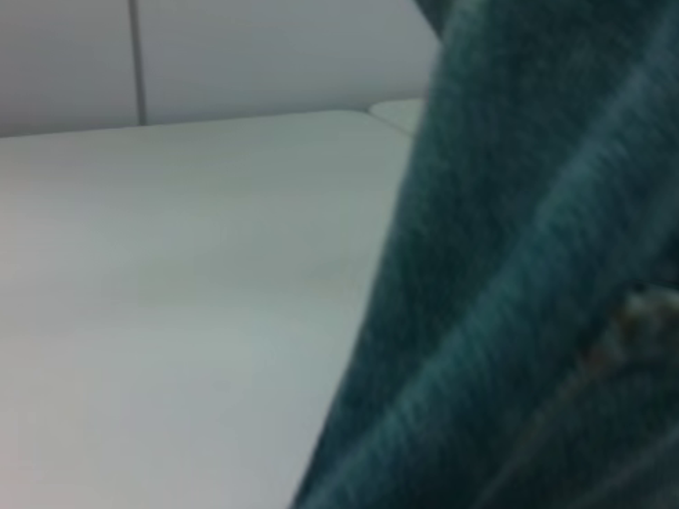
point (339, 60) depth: 760 millimeters.
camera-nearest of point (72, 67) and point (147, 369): Point (147, 369).
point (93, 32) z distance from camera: 661 millimeters.
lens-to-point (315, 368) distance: 369 millimeters.
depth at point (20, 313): 406 millimeters.
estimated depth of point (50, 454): 312 millimeters.
